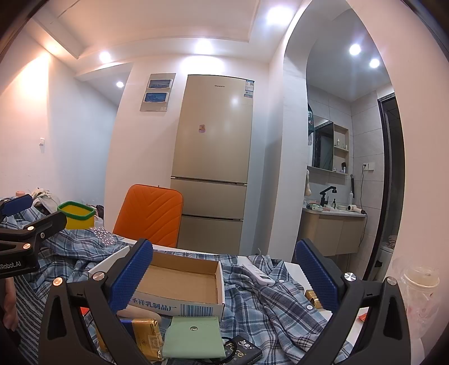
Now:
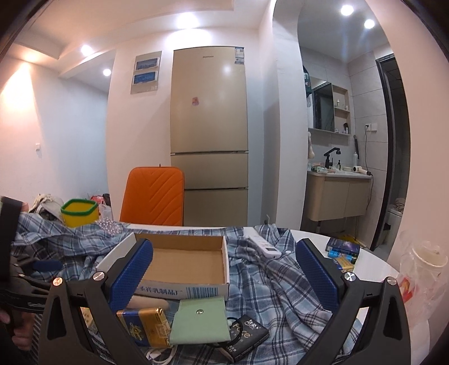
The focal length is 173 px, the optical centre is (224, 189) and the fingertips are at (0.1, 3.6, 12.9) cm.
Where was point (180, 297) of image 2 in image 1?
[173, 314]
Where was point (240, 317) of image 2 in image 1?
[233, 338]
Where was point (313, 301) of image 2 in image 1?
[306, 325]
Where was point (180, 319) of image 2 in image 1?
[173, 334]
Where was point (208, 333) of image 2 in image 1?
[202, 349]
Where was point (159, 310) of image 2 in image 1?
[154, 321]
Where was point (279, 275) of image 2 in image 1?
[272, 301]
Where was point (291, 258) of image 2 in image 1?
[284, 286]
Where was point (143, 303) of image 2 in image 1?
[137, 313]
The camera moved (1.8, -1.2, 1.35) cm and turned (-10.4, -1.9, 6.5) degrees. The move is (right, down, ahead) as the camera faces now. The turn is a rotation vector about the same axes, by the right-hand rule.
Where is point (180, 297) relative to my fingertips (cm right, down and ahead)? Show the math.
Match in image 1: (173, 314)
Lens distortion: too large to triangulate
Depth ≈ 23.3 cm
Right of the camera ≈ -7.0 cm
Down from the camera ≈ 17.5 cm
Offset = (right, down, depth) − fingertips = (-7.0, 17.5, 23.3) − (0.1, 3.6, 12.9) = (-7.1, 13.9, 10.4) cm
Between the fingers? no
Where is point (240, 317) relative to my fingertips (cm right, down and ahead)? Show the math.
Match in image 1: (233, 338)
Lens distortion: too large to triangulate
Depth ≈ 19.5 cm
Right of the camera ≈ 2.3 cm
Down from the camera ≈ 18.3 cm
Offset = (right, down, depth) − fingertips = (2.3, 18.3, 19.5) − (0.1, 3.6, 12.9) = (2.2, 14.7, 6.6) cm
Between the fingers? no
